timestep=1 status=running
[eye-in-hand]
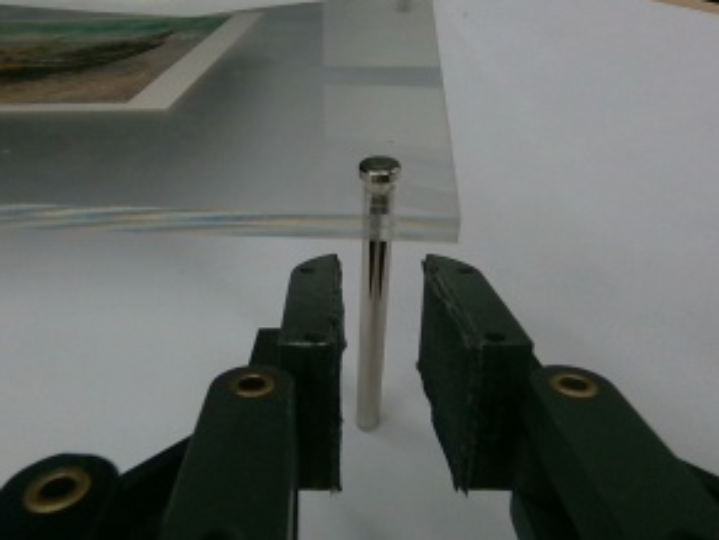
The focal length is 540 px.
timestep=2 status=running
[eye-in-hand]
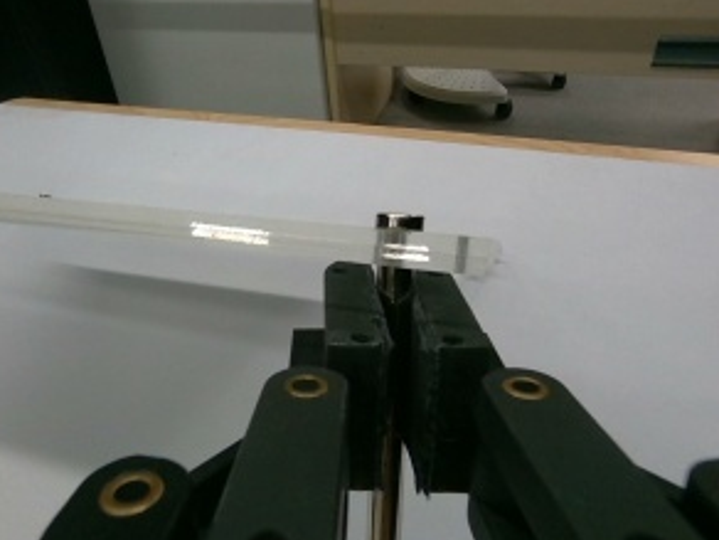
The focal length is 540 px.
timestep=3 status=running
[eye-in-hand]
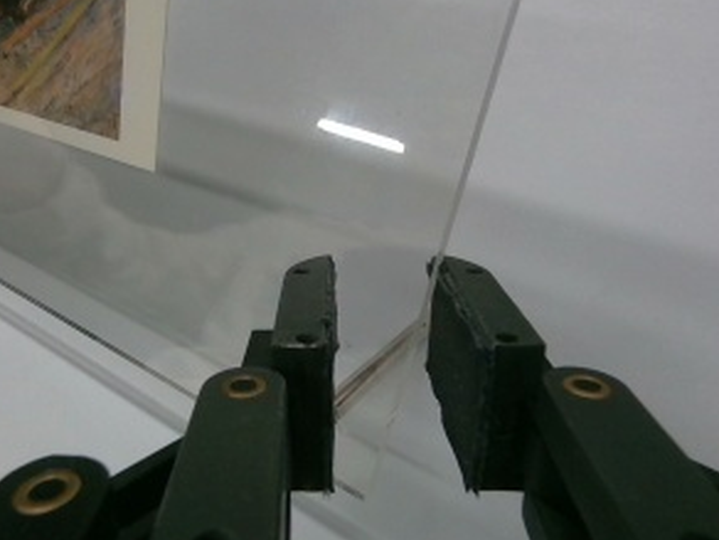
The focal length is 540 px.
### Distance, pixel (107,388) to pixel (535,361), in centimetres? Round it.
~14 centimetres

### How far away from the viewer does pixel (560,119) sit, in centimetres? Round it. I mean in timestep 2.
~171 centimetres

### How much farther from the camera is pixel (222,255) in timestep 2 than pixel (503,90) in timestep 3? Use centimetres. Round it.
9 centimetres

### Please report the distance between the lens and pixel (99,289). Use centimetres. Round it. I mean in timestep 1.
~17 centimetres

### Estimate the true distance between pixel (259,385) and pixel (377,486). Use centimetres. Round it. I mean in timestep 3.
~9 centimetres

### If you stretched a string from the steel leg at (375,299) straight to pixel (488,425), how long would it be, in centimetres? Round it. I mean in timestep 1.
~3 centimetres

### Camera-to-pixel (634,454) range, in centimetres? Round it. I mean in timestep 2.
~21 centimetres

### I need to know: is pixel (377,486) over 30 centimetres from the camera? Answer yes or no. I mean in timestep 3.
No

